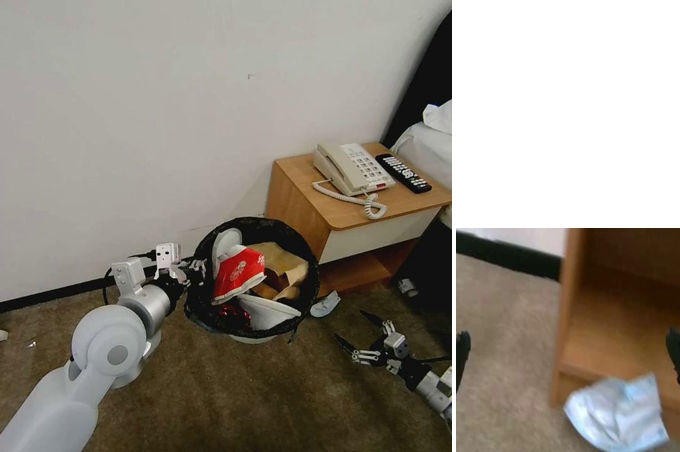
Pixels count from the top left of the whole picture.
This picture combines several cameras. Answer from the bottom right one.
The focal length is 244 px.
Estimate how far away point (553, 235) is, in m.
0.608
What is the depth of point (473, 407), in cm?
37.7
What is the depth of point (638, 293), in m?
0.519
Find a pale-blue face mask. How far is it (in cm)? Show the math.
Position in the image: (617, 416)
Opposite edges: (574, 427), (662, 408)
Size in the image = sqrt((662 - 574)^2 + (427 - 408)^2) = 90 px
True size ≈ 12.1 cm
Depth = focal length * true size / size in the image = 244 * 12.1 / 90 = 32.8 cm
